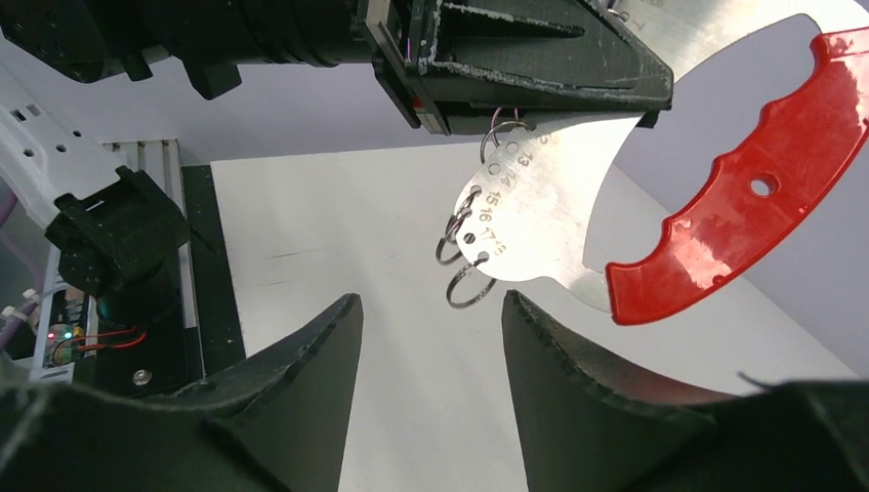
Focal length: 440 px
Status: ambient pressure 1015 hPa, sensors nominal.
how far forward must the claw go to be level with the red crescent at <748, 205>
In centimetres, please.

Around 1.1 centimeters

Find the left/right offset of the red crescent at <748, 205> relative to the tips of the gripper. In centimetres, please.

9.4 centimeters right

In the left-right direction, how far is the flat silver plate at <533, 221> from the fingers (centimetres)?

3.5 centimeters right

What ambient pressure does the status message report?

The reported ambient pressure is 1015 hPa.

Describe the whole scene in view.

A black robot gripper at the top holds a flat silver metal piece with a curved red handle, numbered holes and several small metal rings hanging from it. Two dark gripper fingers reach in from the bottom edge, above a plain white surface. On the left are part of a white and black robot structure and some exposed electronics with red wires.

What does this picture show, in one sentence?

It shows a robot gripper holding a red-handled metal ring holder over a white surface, with another gripper's open fingers in the foreground.

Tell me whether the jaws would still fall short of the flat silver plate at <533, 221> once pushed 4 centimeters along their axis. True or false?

False

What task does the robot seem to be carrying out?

It seems to be handling a numbered metal key holder with rings, perhaps to take off or add a ring.

